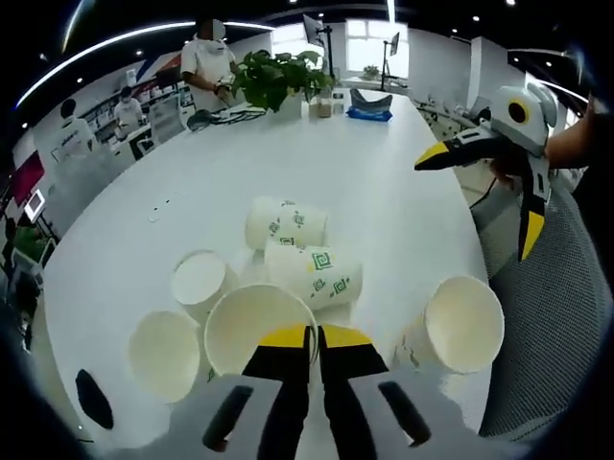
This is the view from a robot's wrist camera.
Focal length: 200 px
**Where along the depth axis is the spot at pixel (428,335), counting from the camera, in mm? Just the number.**
96

**Length of the straight line joining the spot at pixel (372,269) and the spot at pixel (481,229), in mm? Just the number.**
251

**What is the distance between the camera and the spot at pixel (481,229), in mm? Just the number.**
279

**Taking 5900 mm as the threshold, is the spot at pixel (361,88) beyond it from the camera? Write 1 for yes and 0 for no.**
0

**Report the depth value at the spot at pixel (372,269). I need it in mm. Just the number.**
231

**Please report the distance between the lens and the spot at pixel (481,178). I need it in mm. Just the number.**
1844

**How far into the scene is the spot at pixel (200,152), counting from the camera, in mm? Just the number.**
545

